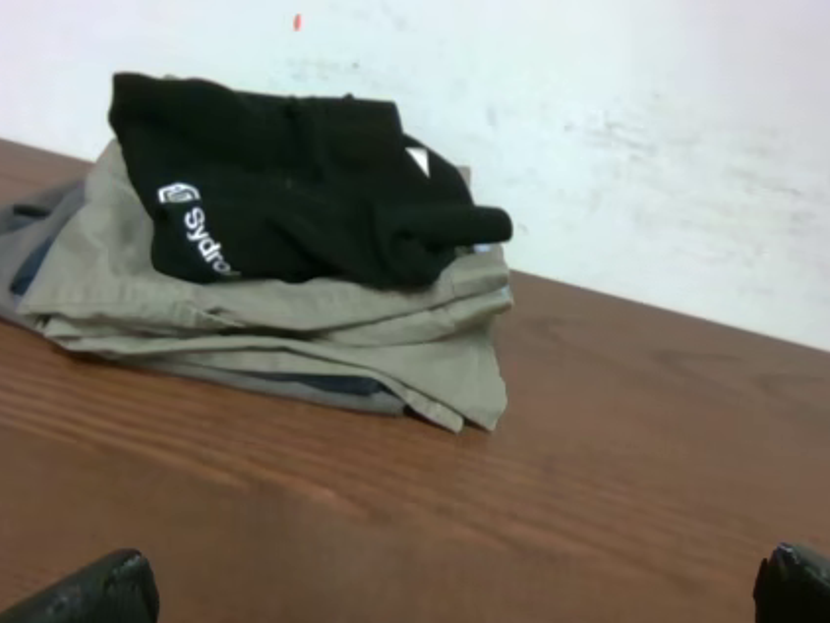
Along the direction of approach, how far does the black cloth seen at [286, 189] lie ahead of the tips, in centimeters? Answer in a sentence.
The forward distance from the fingertips along the gripper's axis to the black cloth seen at [286, 189] is 31.2 cm.
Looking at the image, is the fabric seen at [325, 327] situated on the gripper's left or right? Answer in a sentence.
From the hand's current position, the fabric seen at [325, 327] is to the left.
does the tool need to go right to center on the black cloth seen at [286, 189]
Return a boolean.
False
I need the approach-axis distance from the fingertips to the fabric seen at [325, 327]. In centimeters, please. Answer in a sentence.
Only counting the approach direction, the fabric seen at [325, 327] is forward of the fingertip plane by 26.2 cm.
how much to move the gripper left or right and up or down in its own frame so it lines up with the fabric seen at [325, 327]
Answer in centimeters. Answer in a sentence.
In the end effector's frame, pointing the fingers straight at the fabric seen at [325, 327] calls for a shift of 7.5 cm left and 7.3 cm down.
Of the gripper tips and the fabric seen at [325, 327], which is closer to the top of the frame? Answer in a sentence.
The fabric seen at [325, 327] is nearer the top of the frame than the gripper tips.
